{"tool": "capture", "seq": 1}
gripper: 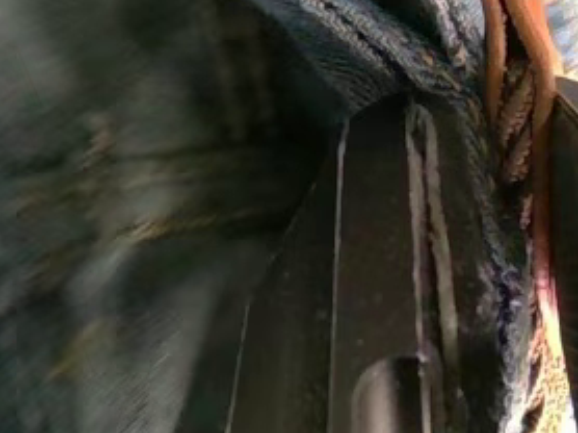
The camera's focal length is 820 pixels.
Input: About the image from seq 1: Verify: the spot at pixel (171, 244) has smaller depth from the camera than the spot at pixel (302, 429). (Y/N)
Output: N.
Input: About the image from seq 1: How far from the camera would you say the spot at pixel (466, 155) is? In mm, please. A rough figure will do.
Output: 81 millimeters.
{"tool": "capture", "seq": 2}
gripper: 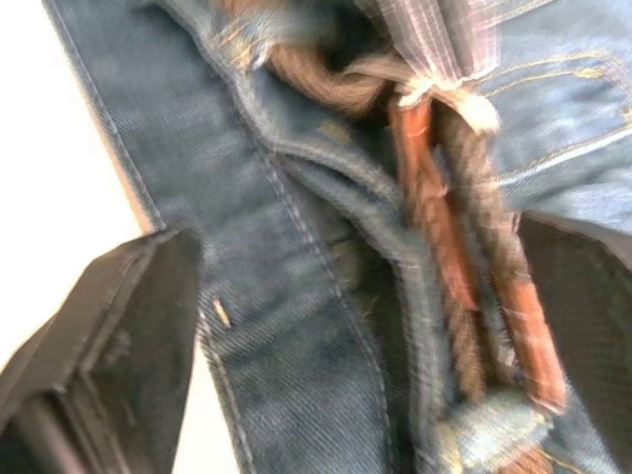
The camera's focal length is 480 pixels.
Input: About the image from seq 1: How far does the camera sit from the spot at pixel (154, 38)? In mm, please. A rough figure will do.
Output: 100 millimeters.
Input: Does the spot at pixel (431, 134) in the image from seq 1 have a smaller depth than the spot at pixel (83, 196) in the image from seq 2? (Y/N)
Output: Y.
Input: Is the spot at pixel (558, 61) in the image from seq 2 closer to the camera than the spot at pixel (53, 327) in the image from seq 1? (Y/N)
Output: N.
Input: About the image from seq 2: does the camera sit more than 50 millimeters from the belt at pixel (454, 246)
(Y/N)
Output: Y.
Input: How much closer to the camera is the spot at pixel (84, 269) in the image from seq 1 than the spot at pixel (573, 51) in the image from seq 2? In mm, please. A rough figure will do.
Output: 113 millimeters.
